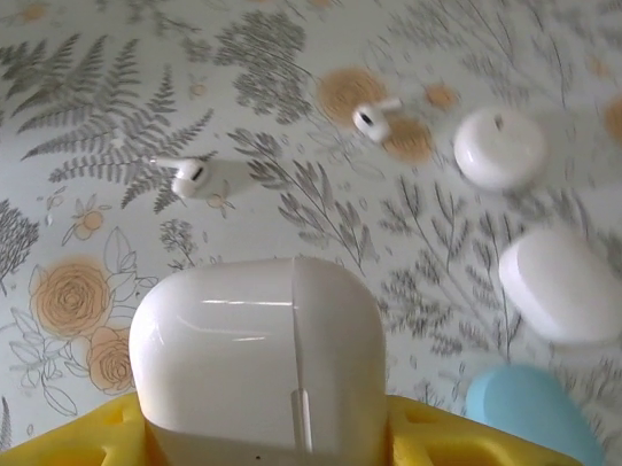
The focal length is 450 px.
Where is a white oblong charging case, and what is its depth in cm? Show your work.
Pixel: (257, 356)
Edges: (138, 391), (385, 391)
Apparent size = 385 - 138 = 247 px
True size: about 4.1 cm
Depth = focal length * true size / apparent size = 450 * 4.1 / 247 = 7.5 cm
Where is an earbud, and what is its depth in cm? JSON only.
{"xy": [370, 121], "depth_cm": 24.9}
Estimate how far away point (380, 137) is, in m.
0.251
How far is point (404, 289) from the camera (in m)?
0.232
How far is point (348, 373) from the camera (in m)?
0.070
